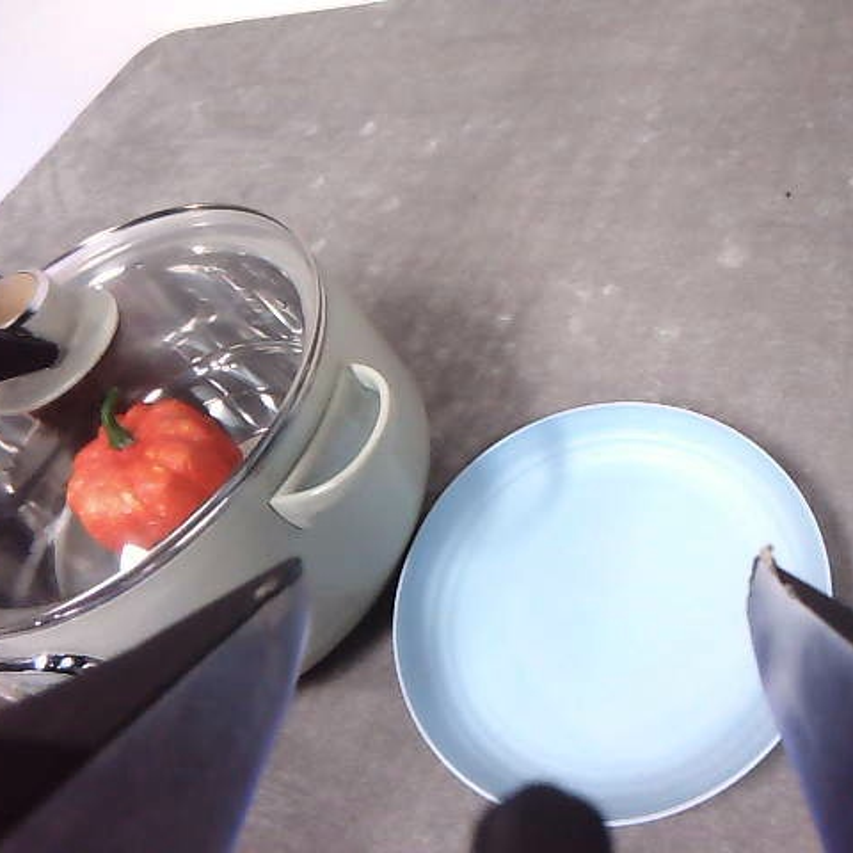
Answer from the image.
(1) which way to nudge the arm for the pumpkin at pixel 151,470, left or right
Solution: left
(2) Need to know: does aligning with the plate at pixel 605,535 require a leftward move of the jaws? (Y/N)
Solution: N
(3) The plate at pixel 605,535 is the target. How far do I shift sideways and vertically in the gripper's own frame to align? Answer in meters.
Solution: right by 0.038m and down by 0.123m
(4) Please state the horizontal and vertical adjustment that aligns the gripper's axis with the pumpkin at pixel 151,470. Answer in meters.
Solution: left by 0.177m and down by 0.084m
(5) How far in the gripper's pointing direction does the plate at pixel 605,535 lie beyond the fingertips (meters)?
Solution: 0.236m
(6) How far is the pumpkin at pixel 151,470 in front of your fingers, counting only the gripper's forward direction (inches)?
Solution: 9.0in
